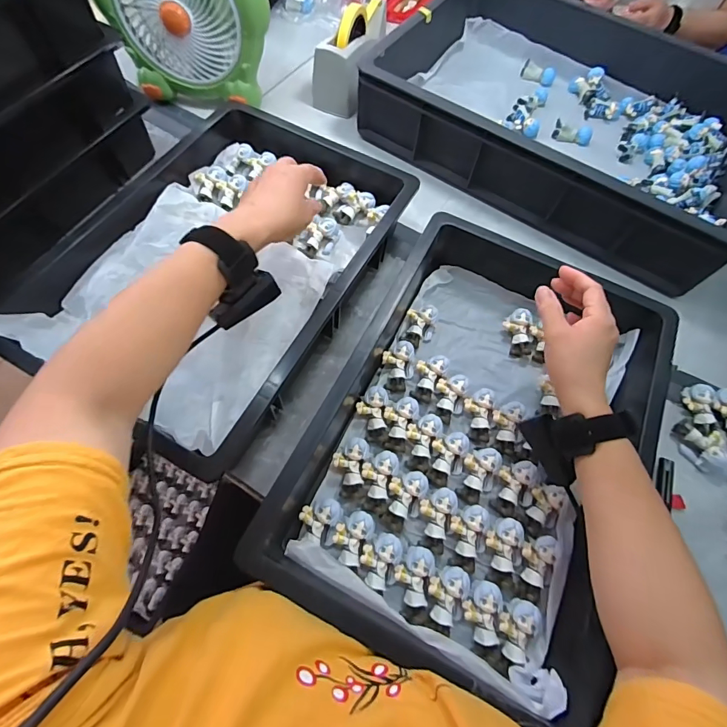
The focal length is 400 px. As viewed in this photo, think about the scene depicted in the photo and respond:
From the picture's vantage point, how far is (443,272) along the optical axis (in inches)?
22.15

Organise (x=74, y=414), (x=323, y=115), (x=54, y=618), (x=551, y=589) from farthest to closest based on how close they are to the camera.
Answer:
(x=323, y=115)
(x=551, y=589)
(x=74, y=414)
(x=54, y=618)

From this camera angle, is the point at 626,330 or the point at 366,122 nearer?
the point at 626,330

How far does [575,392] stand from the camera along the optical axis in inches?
14.45

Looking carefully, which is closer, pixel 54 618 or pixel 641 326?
pixel 54 618

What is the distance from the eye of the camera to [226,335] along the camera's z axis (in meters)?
0.470

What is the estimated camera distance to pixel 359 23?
69.9 centimetres

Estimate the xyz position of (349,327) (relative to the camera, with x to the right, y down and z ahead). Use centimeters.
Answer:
(-1.8, -5.1, 55.1)

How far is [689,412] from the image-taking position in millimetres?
502

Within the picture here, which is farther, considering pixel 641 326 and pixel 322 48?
pixel 322 48

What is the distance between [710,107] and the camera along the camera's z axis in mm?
673

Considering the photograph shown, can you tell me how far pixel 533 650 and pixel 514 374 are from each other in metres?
0.288

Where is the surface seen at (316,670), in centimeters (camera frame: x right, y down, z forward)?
(-3.1, 20.2, 27.8)

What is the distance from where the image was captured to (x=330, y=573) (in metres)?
0.356

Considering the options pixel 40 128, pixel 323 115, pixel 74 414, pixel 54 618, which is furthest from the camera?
pixel 323 115

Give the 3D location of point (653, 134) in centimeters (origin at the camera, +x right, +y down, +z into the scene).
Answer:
(51.4, -40.6, 69.2)

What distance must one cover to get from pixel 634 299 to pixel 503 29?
655mm

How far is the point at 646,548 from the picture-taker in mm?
317

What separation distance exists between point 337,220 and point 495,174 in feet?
0.833

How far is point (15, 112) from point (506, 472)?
68.5 cm

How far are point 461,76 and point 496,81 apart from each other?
6.7cm

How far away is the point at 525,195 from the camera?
591mm

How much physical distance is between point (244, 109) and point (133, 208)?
0.225 meters
